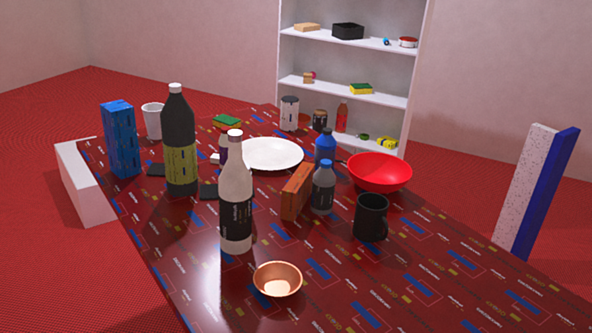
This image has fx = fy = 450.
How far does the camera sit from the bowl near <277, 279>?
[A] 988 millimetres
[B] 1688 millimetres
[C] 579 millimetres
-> [A]
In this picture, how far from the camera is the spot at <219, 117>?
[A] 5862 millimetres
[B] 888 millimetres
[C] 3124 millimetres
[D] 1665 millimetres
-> [D]
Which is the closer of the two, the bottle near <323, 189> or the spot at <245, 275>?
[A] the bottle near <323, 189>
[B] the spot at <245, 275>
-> [B]
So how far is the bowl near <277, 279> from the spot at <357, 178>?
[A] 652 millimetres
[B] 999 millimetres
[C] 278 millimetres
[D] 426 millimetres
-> [D]
